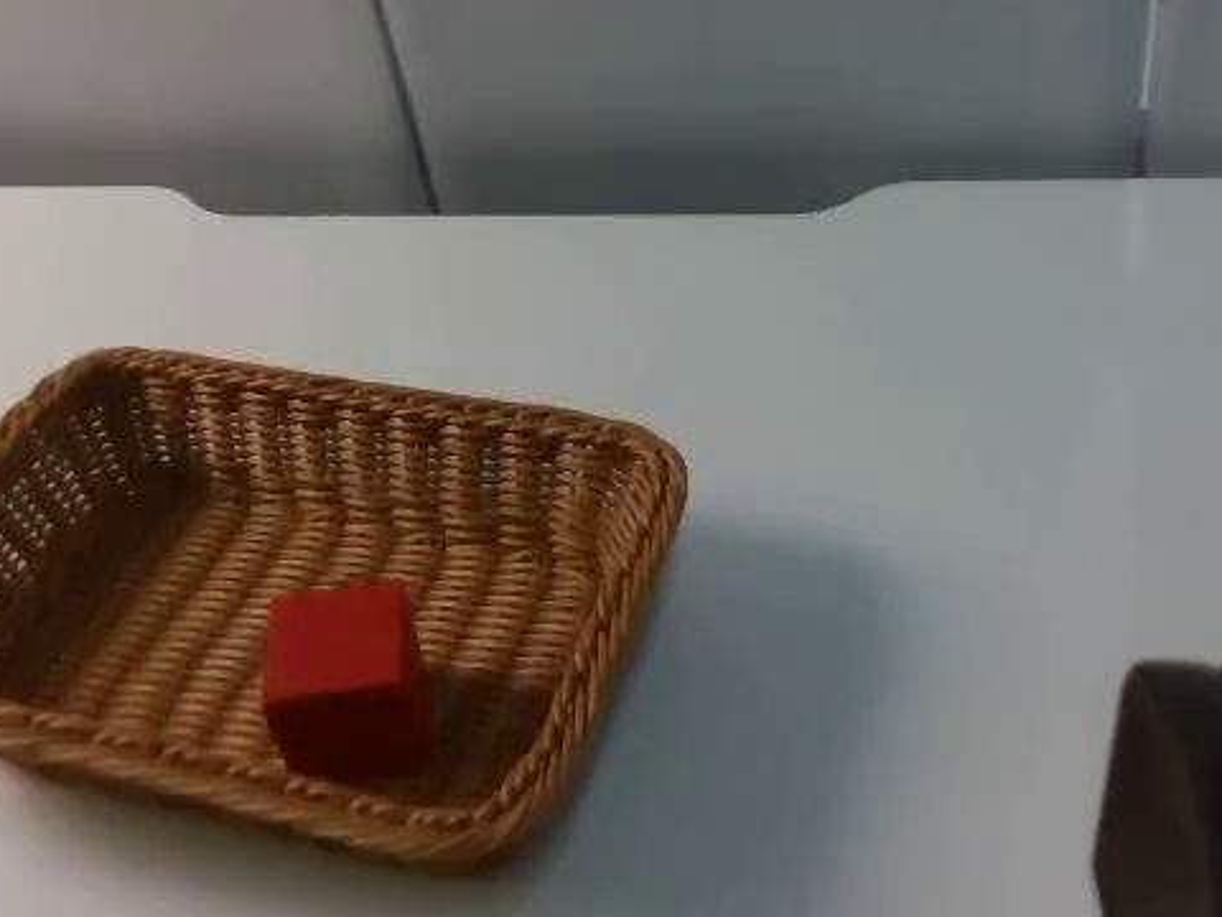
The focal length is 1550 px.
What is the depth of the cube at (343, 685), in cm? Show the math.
Real size ≈ 5.7 cm
Opposite edges: (264, 696), (423, 676)
Apparent size = √((423 − 264)² + (696 − 676)²) = 160 px
Distance = focal length × real size / apparent size = 1550 × 5.7 / 160 = 55.2 cm
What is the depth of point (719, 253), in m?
0.826
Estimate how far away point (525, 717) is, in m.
0.592
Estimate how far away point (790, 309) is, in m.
0.782
